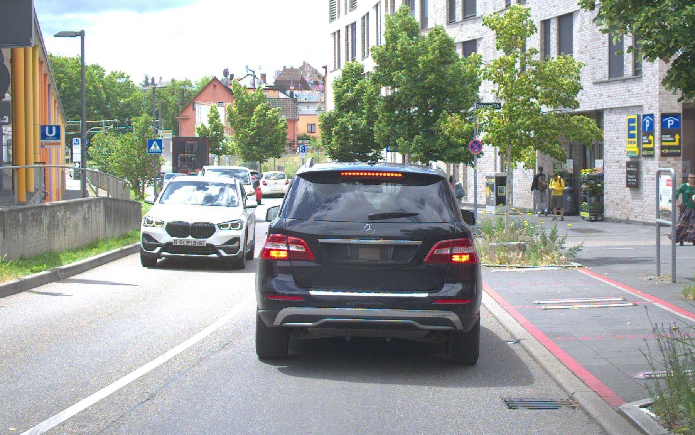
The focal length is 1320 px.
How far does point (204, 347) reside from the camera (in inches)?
489

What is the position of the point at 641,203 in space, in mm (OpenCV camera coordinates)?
(9051, -436, 40730)

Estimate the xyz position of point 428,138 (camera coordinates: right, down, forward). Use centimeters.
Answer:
(237, -229, 3870)

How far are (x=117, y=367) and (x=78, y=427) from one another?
8.38 feet

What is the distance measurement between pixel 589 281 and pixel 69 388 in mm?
11394

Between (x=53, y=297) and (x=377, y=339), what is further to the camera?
(x=53, y=297)

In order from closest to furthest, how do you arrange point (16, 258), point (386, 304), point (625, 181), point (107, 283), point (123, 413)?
1. point (123, 413)
2. point (386, 304)
3. point (107, 283)
4. point (16, 258)
5. point (625, 181)

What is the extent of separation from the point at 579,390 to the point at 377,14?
2690 inches

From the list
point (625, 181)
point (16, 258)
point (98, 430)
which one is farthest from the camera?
point (625, 181)

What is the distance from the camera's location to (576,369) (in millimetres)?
11085

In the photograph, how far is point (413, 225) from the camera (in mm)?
10387

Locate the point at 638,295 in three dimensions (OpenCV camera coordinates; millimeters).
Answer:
(3810, 1010, 17309)

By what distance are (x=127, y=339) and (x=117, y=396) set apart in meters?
3.37

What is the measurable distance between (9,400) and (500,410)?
346 cm

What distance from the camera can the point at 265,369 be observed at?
36.1 feet

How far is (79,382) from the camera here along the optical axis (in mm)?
10124

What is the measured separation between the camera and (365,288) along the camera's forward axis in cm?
1033

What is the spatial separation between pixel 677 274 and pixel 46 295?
9413mm

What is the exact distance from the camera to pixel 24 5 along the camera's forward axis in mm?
21225

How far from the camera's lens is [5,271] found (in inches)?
692

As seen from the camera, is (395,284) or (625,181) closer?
(395,284)

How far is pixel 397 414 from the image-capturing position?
9268mm
